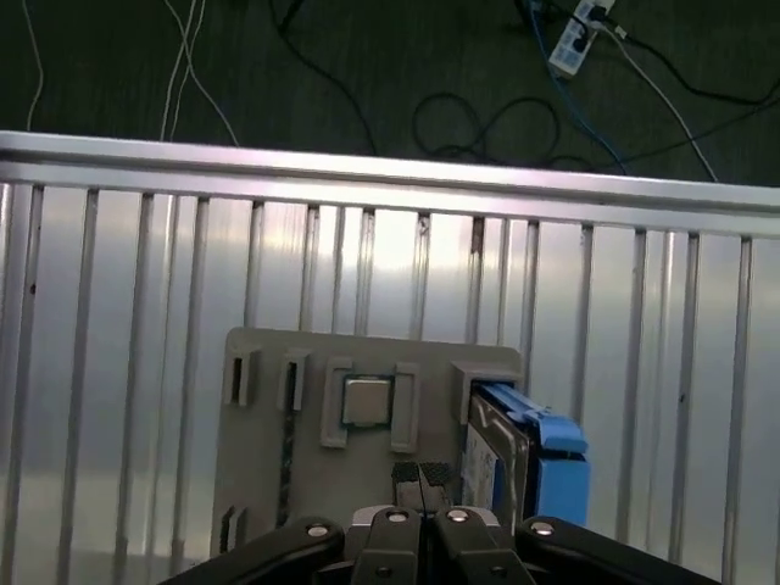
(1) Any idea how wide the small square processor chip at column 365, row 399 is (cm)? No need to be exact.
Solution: 3 centimeters
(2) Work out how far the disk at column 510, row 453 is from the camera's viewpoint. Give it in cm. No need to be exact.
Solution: 21 centimeters
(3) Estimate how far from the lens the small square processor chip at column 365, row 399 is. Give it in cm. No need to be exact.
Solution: 33 centimeters
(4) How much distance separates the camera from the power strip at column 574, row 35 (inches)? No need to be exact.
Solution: 47 inches
